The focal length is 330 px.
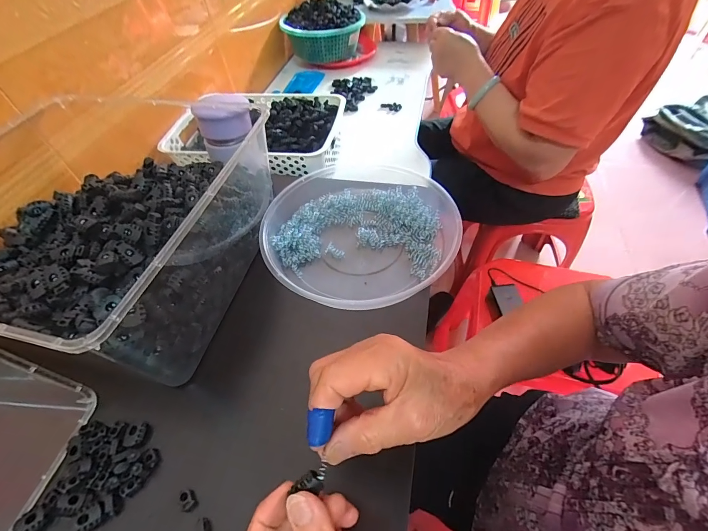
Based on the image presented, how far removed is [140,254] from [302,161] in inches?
12.64

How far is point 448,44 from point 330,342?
603mm

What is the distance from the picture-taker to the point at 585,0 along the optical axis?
483 millimetres

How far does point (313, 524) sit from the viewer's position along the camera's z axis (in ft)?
0.625

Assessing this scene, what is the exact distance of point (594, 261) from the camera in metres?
1.774

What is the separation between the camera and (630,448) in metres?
0.233

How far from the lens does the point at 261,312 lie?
499mm

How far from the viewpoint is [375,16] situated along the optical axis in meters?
1.071

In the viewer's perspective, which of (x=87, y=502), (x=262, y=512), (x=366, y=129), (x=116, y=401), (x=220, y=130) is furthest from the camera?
(x=366, y=129)

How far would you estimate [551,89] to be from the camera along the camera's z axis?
1.702ft

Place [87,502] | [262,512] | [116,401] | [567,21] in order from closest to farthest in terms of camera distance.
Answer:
[262,512] < [87,502] < [116,401] < [567,21]

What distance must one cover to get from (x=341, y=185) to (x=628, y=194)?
1905 millimetres

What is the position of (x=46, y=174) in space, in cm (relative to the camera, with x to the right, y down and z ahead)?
(-40.2, -11.8, 43.6)

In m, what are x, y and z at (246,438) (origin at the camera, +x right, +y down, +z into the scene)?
(-0.133, 0.214, 0.413)

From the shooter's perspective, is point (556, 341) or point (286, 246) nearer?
point (556, 341)

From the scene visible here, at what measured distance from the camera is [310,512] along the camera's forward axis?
0.633 feet

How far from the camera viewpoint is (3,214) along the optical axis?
39.0 centimetres

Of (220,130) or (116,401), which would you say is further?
(220,130)

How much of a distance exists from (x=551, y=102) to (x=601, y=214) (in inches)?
62.94

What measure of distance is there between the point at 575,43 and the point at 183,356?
0.659 metres

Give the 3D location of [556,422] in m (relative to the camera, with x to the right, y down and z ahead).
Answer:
(0.227, 0.175, 0.374)

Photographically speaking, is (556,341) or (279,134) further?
(279,134)

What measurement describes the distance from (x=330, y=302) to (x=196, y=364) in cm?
14.9
